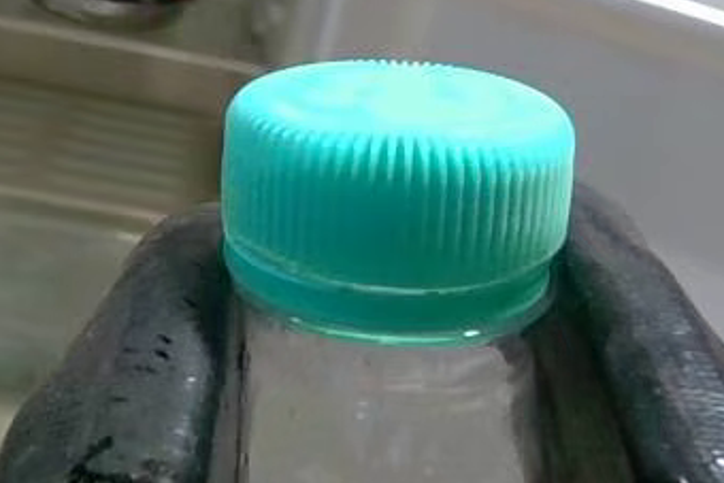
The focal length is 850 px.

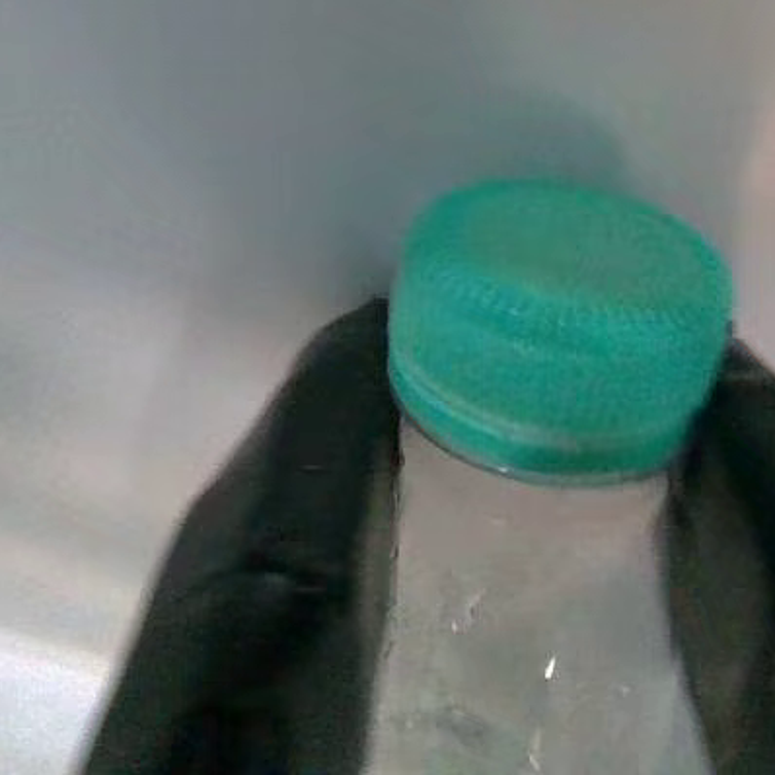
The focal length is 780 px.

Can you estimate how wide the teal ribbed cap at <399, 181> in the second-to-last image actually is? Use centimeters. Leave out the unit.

3.0

